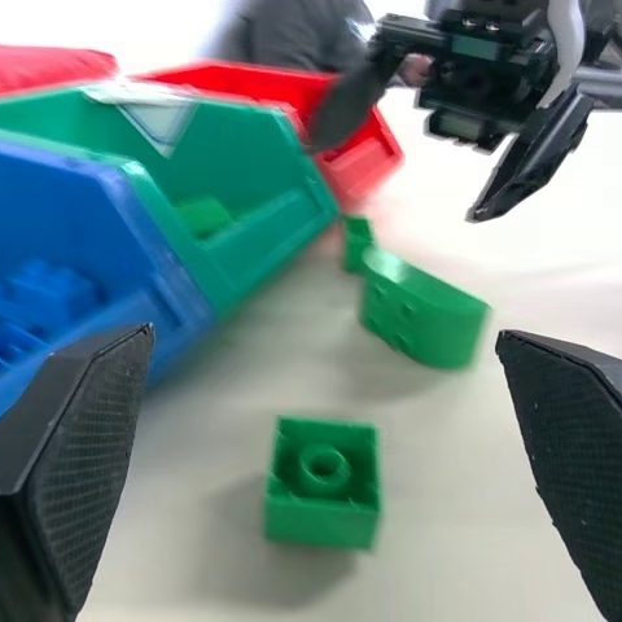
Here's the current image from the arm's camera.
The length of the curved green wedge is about five centimetres.
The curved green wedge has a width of four centimetres.
